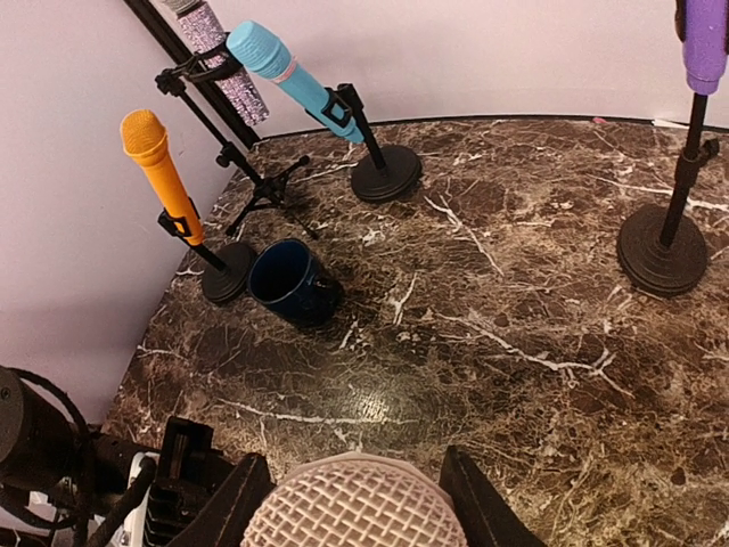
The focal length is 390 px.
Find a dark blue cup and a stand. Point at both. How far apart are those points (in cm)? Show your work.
Dark blue cup: pixel (302, 299), depth ≈ 43.8 cm
Stand: pixel (662, 250), depth ≈ 32.5 cm
Offset across the image ≈ 38.9 cm
Depth offset = 43.8 - 32.5 = 11.3 cm
Distance = √(offset across the image² + depth offset²) = √(38.9² + 11.3²) = 40.5 cm
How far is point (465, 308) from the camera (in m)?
0.42
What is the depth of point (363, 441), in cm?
38.9
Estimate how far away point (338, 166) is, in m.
0.65
